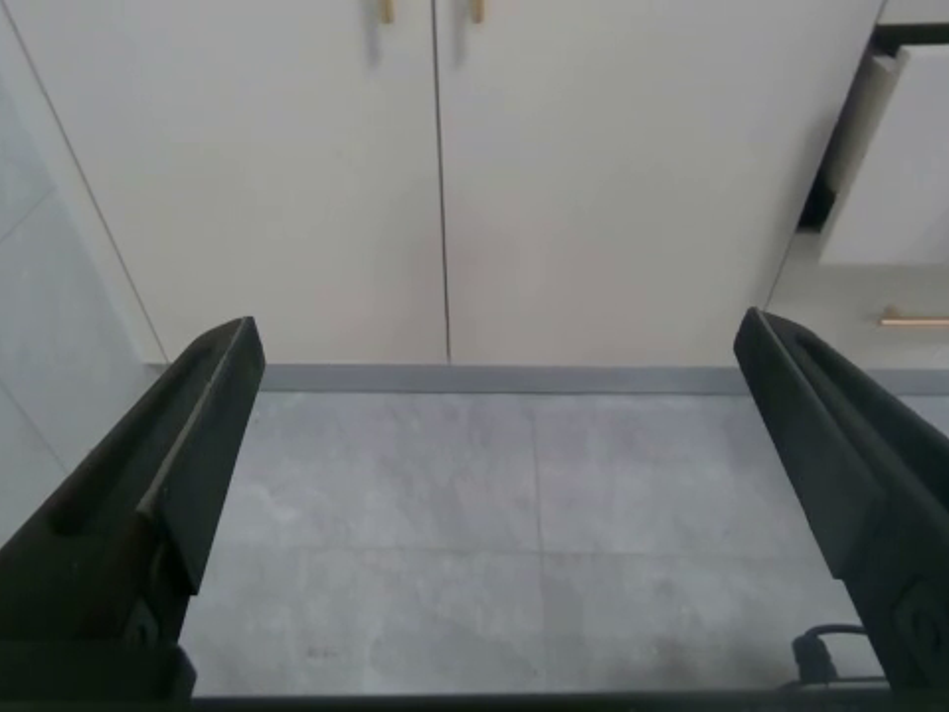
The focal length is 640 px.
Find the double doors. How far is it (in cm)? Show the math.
Position in the image: (416, 178)
Opposite edges: (87, 182), (807, 182)
Span in the image = 807 − 87 = 720 px
Physical span ≈ 79.3 cm
Depth = focal length × physical span ÷ span in the image = 640 × 79.3 ÷ 720 = 70.5 cm
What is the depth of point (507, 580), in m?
0.78
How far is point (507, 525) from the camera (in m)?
0.84
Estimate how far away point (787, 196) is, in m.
0.70
